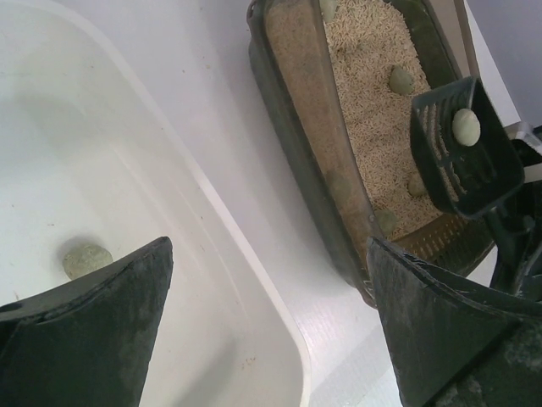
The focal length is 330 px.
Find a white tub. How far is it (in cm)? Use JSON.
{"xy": [96, 169], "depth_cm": 27.0}
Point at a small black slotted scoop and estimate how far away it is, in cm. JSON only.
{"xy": [469, 181], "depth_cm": 29.8}
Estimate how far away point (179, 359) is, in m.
0.277
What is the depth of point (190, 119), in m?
0.315
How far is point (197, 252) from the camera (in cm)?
28.9
